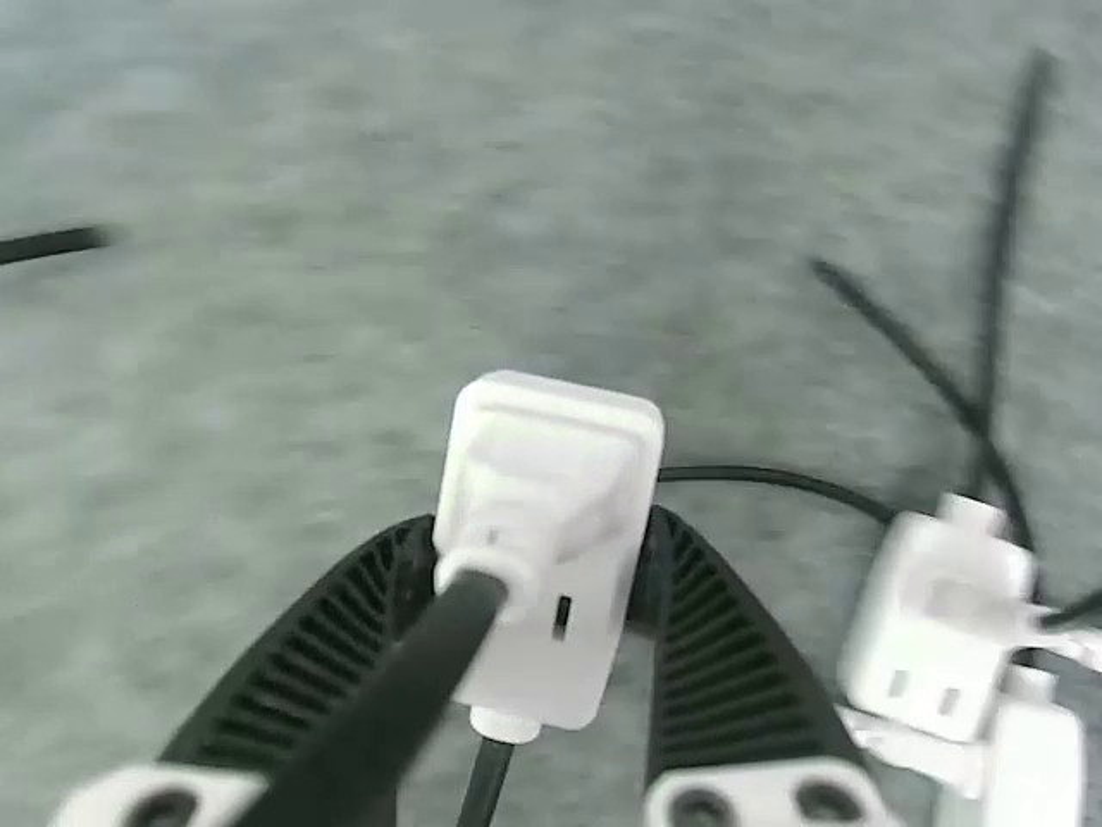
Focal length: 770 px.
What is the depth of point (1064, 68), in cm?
22.6
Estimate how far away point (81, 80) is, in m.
0.201
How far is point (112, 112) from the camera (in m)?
0.201
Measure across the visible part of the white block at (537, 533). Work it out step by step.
Physical span ≈ 6.2 cm
Opposite edges: (497, 737), (567, 382)
Span in the image = √((567 − 497)² + (737 − 382)²) = 362 px
